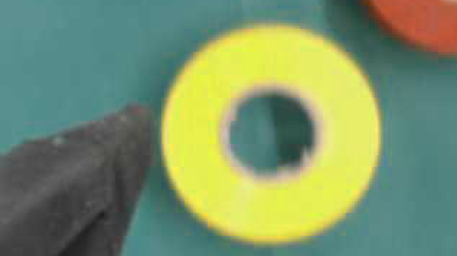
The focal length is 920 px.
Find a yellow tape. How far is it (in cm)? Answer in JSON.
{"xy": [286, 206], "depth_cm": 32.0}
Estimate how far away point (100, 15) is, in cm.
33.8
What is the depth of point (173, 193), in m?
0.336
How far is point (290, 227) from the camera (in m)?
0.319
